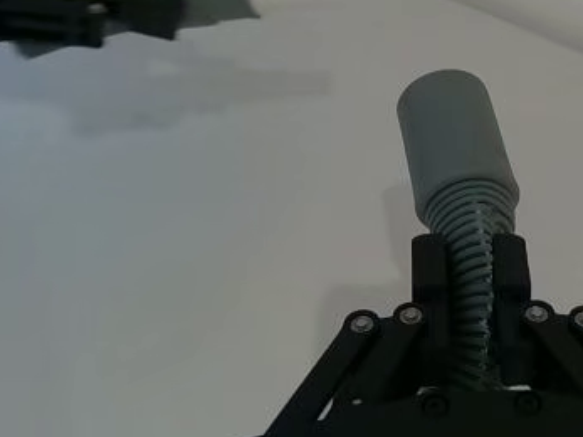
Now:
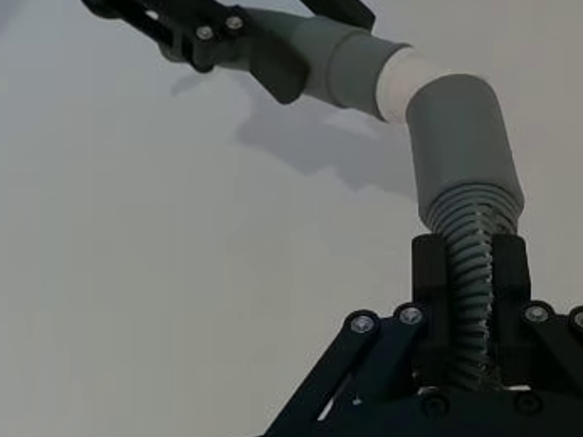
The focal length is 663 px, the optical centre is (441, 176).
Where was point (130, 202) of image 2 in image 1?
out of view
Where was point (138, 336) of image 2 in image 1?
out of view
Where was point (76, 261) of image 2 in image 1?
out of view
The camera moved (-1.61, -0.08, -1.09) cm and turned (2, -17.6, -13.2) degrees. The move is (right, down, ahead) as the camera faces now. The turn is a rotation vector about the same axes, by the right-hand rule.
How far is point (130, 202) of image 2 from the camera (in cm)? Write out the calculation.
Same point in image 1: out of view, so can't triangulate
Depth: about 33.5 cm
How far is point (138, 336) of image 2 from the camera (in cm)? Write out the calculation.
Same point in image 1: out of view, so can't triangulate
Depth: about 28.1 cm
